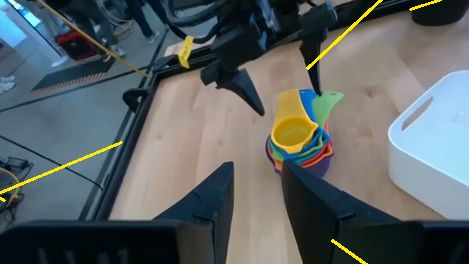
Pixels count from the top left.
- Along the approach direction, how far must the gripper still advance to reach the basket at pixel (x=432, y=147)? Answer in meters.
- 0.173 m
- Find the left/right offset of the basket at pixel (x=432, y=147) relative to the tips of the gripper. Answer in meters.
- Right by 0.232 m
